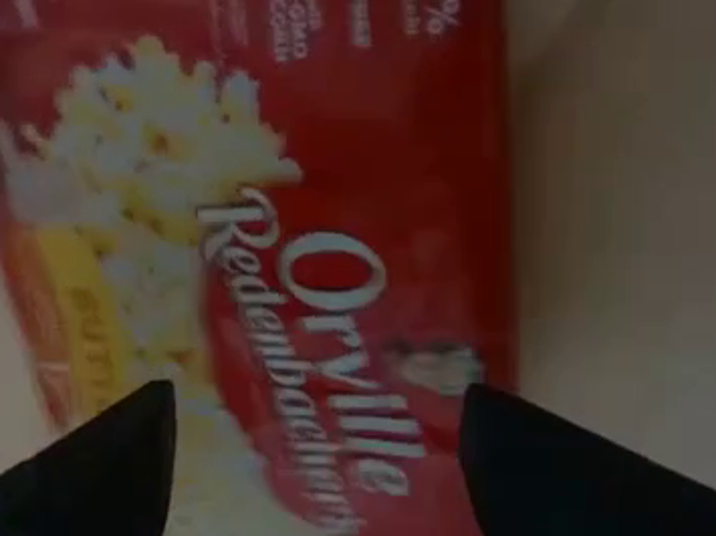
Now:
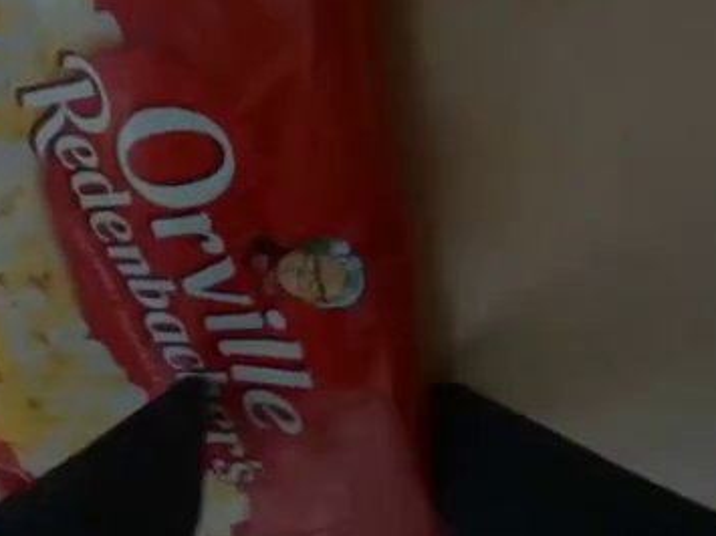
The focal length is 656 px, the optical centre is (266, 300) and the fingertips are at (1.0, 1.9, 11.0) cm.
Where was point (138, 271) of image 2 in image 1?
[278, 354]
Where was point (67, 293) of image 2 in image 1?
[205, 369]
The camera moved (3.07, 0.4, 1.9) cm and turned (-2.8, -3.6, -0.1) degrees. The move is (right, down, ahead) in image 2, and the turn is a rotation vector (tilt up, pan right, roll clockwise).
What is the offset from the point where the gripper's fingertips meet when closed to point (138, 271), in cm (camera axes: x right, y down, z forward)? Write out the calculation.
Match in image 1: (278, 354)
Lens distortion: small
Corrected for the turn = (278, 354) rotated by (2.8, 3.6, 0.1) degrees = (319, 322)
Parallax in x = 319 - 138 = 181 px
Pixels from centre = 319 - 266 = 53 px
Depth = (focal length * move right - pixels from centre * move ahead) / parallax = (656 * 3.07 - 53 * 1.9) / 181 = (2013.92 - 100.7) / 181 = 1913.22 / 181 = 10.6 cm
Right of the camera = (x - centre x) * depth / focal length = (138 - 266) * 10.6 / 656 = -2.1 cm
Down from the camera = (y - centre y) * depth / focal length = (271 - 300) * 10.6 / 656 = -0.5 cm
Offset = (right, down, depth) - fingertips = (-2.1, -0.5, 10.6) - (1.0, 1.9, 11.0) = (-3.1, -2.4, -0.4) cm
Would closing now pinch that exact spot? no
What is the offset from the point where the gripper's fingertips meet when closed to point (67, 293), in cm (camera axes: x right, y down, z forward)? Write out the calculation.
Match in image 1: (205, 369)
Lens distortion: small
Corrected for the turn = (205, 369) rotated by (2.8, 3.6, 0.1) degrees = (246, 336)
Parallax in x = 246 - 67 = 179 px
Pixels from centre = 246 - 266 = -20 px
Depth = (focal length * move right - pixels from centre * move ahead) / parallax = (656 * 3.07 - (-20) * 1.9) / 179 = (2013.92 - (-38)) / 179 = 2051.92 / 179 = 11.5 cm
Right of the camera = (x - centre x) * depth / focal length = (67 - 266) * 11.5 / 656 = -3.5 cm
Down from the camera = (y - centre y) * depth / focal length = (293 - 300) * 11.5 / 656 = -0.1 cm
Offset = (right, down, depth) - fingertips = (-3.5, -0.1, 11.5) - (1.0, 1.9, 11.0) = (-4.5, -2.0, 0.5) cm
Would closing now pinch that exact spot? maybe
